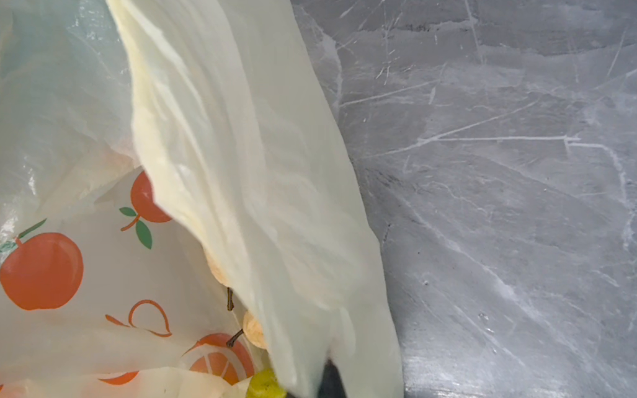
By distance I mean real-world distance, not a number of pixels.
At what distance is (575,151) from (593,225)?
0.147 ft

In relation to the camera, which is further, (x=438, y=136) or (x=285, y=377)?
(x=438, y=136)

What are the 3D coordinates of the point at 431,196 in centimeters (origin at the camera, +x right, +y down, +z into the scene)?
(7.9, -0.3, 29.4)

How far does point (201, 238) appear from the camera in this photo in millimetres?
90

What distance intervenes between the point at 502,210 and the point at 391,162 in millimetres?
80

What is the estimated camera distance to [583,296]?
273 mm

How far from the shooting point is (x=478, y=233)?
287 millimetres

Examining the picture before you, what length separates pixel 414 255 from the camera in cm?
29.9

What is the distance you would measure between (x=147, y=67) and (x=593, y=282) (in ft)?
0.96

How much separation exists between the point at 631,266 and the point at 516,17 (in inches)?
6.49

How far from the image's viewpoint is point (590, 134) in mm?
266

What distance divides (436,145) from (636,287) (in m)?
0.14

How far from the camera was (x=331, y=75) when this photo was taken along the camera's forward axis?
1.010 feet

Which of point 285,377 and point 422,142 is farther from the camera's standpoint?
point 422,142

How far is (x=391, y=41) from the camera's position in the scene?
296 mm

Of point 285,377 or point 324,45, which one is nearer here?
point 285,377

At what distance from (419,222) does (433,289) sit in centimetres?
4.4

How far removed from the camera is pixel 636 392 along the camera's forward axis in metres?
0.27

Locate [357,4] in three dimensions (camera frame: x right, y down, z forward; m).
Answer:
(0.029, -0.138, 0.301)

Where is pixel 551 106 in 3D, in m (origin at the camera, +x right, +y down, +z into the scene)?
(0.154, -0.058, 0.271)

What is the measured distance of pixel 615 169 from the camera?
264 millimetres
